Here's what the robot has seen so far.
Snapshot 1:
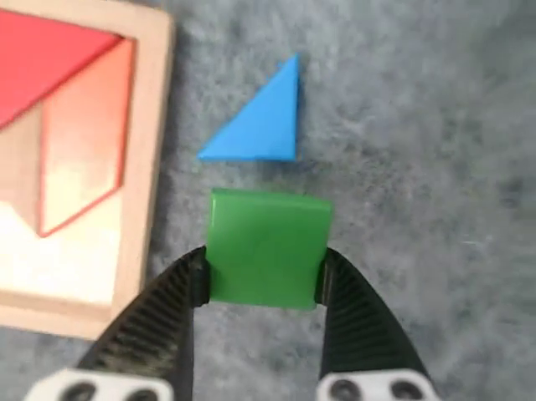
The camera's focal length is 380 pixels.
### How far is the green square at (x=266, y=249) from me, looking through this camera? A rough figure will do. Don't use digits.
eleven centimetres

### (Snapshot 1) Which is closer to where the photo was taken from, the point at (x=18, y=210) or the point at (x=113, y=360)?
the point at (x=113, y=360)

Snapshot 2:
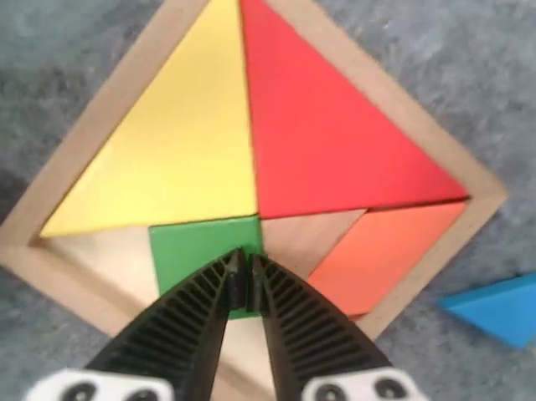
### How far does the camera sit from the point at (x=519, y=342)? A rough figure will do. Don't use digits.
fourteen centimetres

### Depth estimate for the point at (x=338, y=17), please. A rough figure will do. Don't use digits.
twelve centimetres

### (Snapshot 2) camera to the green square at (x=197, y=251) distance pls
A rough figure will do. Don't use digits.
twelve centimetres

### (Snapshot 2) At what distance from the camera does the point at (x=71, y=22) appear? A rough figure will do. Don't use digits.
eleven centimetres

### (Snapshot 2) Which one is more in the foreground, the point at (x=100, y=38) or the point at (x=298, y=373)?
the point at (x=298, y=373)

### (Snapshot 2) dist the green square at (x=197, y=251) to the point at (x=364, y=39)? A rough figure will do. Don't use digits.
eight centimetres

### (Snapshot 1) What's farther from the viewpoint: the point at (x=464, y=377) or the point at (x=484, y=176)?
the point at (x=464, y=377)

